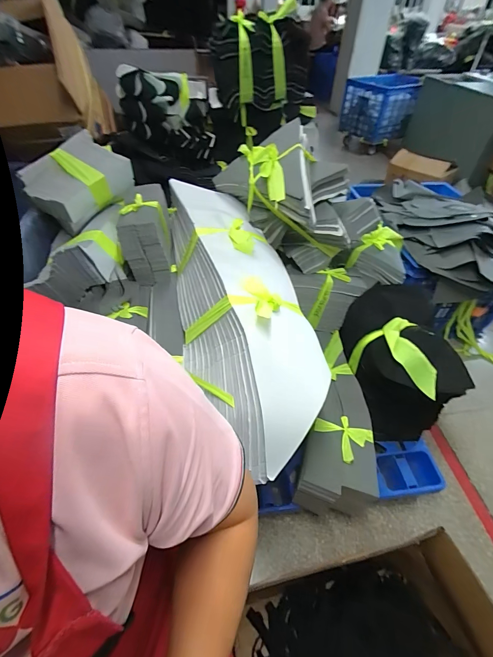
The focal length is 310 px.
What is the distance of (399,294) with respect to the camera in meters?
1.03

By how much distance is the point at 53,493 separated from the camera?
0.547ft

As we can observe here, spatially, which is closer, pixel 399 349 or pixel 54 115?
pixel 399 349

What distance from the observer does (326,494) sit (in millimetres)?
830

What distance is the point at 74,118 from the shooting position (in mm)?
1127

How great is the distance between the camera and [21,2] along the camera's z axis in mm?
1057

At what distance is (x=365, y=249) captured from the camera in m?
1.21

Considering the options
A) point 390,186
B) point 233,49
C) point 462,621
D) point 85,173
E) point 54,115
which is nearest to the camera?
point 462,621

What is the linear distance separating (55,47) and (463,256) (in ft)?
5.38

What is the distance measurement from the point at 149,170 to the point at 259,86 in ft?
2.53

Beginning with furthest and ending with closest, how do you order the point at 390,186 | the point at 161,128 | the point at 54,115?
1. the point at 390,186
2. the point at 161,128
3. the point at 54,115

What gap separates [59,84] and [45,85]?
0.06 meters

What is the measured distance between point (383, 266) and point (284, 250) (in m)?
0.39

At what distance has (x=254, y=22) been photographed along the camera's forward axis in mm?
1363

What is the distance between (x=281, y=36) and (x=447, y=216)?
1.08 m

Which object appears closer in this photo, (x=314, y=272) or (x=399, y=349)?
(x=399, y=349)

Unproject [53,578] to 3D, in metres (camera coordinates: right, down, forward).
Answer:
(-0.107, 0.139, 0.175)

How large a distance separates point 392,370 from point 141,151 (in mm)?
1247

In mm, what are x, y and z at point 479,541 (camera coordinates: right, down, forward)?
(756, 692, 1019)

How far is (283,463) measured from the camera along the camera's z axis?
0.65m

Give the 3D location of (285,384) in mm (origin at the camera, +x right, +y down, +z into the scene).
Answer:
(92, 133, 751)

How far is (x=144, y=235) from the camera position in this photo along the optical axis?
94.2 cm

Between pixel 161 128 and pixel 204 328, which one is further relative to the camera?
pixel 161 128
